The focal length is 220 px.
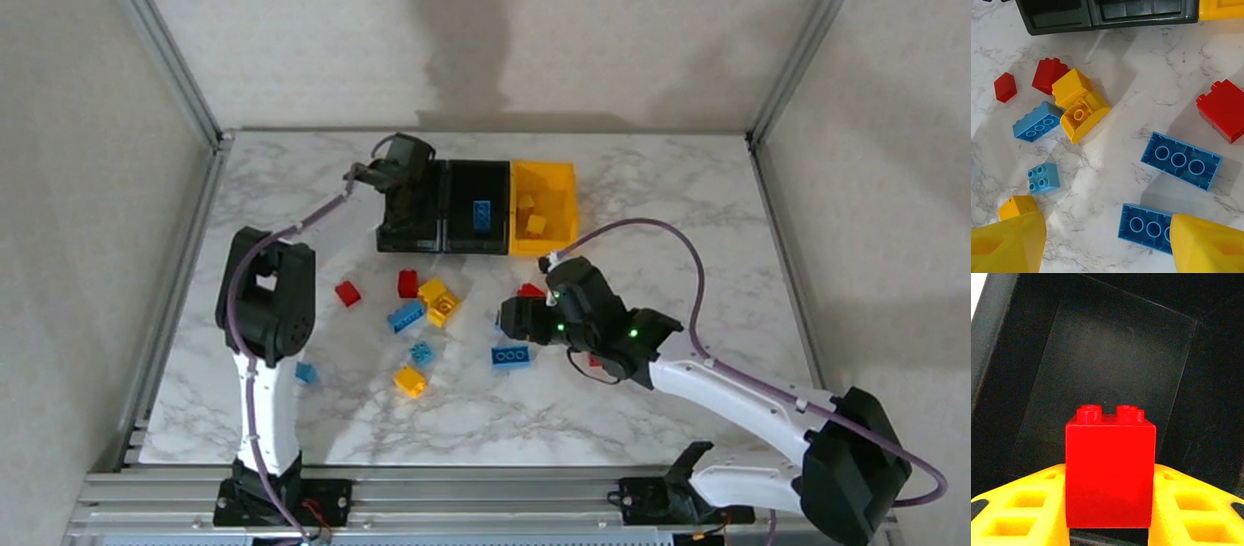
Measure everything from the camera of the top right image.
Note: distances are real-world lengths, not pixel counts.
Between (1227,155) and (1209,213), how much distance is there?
0.175ft

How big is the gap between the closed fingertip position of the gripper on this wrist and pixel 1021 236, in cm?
3.6

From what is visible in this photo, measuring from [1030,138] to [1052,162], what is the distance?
5.1 cm

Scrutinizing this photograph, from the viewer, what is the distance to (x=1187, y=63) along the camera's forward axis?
235mm

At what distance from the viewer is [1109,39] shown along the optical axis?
29.4 centimetres

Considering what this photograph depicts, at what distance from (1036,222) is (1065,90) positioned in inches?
8.08

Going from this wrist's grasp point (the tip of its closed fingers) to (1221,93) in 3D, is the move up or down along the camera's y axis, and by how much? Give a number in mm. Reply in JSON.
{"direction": "up", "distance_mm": 72}

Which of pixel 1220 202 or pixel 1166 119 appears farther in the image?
pixel 1166 119

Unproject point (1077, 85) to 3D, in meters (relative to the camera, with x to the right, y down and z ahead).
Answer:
(-0.035, -0.058, 0.260)

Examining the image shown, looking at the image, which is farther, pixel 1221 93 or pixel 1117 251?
pixel 1117 251

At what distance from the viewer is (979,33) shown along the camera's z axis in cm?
46.9

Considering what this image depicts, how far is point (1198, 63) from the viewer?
9.04 inches

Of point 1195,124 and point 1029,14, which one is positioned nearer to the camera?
point 1195,124

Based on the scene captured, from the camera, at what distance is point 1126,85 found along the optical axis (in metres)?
0.265

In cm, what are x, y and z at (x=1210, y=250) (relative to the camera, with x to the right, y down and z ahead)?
(2.9, 3.2, 6.2)

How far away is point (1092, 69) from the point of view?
296 mm

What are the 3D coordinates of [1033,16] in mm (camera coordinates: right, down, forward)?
(-105, -169, 315)

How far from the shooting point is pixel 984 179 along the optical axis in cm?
35.0

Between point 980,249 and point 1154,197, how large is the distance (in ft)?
0.571

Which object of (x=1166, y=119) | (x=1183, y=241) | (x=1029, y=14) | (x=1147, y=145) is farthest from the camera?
(x=1029, y=14)

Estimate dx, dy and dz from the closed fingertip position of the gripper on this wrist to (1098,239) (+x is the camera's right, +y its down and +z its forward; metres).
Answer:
(-0.010, 0.073, 0.145)

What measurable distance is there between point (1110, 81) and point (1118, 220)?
163 mm

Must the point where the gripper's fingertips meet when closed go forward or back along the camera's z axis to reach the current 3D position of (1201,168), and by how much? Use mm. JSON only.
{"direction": "forward", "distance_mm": 95}

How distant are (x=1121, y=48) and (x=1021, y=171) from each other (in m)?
0.215

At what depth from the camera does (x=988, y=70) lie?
0.419 m

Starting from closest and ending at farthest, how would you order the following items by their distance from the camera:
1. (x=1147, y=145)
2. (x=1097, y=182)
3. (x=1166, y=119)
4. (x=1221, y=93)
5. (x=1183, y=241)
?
(x=1183, y=241), (x=1221, y=93), (x=1147, y=145), (x=1166, y=119), (x=1097, y=182)

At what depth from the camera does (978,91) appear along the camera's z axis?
418mm
